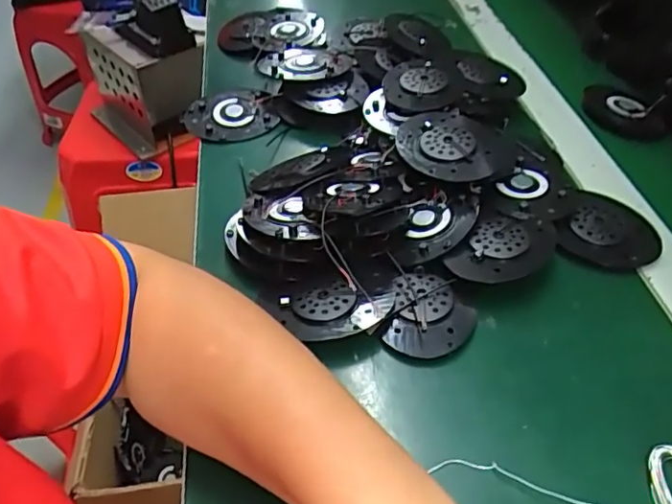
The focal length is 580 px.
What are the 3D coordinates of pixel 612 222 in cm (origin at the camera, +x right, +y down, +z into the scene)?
(19.7, -2.1, 40.7)

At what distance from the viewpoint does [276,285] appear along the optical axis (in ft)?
1.227

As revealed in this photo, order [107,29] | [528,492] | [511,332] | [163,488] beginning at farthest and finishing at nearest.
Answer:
[107,29] > [163,488] > [511,332] > [528,492]

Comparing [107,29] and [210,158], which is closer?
[210,158]

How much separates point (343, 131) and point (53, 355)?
31.3cm

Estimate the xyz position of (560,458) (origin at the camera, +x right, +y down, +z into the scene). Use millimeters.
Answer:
(117, 107, 297)

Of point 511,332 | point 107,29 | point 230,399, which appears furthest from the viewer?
point 107,29

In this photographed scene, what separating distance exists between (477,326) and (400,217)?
0.293 ft

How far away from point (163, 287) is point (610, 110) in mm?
443

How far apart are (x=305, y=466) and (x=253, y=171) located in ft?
0.953

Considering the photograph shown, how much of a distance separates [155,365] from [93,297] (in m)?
0.044

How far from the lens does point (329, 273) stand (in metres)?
0.372

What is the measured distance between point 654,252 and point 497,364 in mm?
148

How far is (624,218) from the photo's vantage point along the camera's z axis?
16.24 inches

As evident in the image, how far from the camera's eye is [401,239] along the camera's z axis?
1.291 ft

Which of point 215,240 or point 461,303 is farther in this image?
point 215,240

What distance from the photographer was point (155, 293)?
0.935 feet

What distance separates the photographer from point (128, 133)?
940 millimetres

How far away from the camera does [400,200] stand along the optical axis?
391 mm

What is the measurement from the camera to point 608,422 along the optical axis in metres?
0.308

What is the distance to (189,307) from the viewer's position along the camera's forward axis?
0.278 metres

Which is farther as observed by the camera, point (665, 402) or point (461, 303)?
point (461, 303)

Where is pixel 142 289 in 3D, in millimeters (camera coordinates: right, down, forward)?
(-95, 19, 286)
